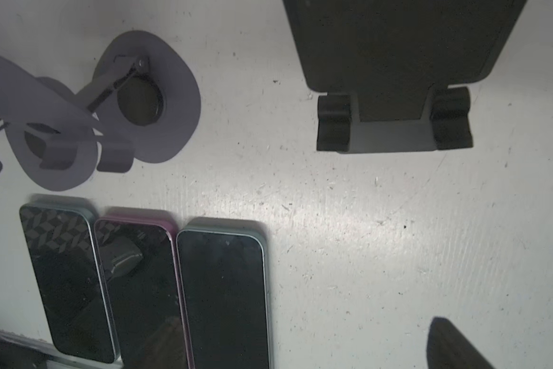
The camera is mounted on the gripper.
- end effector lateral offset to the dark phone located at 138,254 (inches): 4.8 to the left
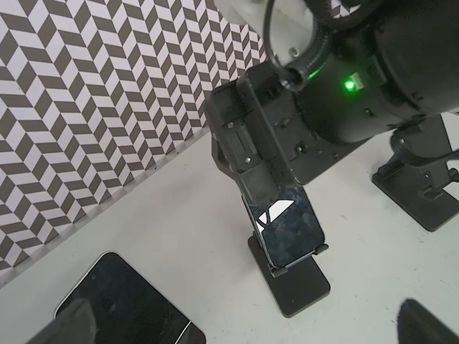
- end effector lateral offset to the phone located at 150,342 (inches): 3.2 to the left
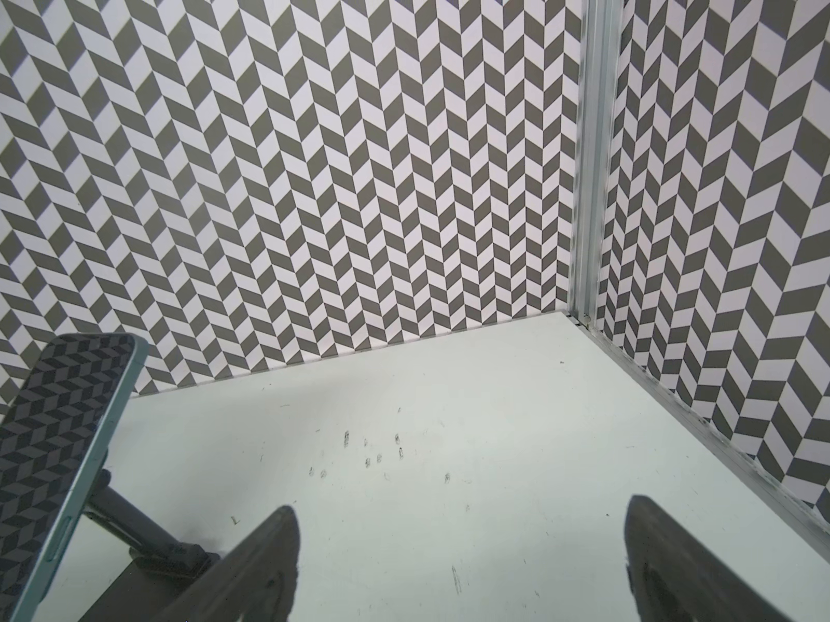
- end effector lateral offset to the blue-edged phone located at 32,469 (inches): 8.0 to the left
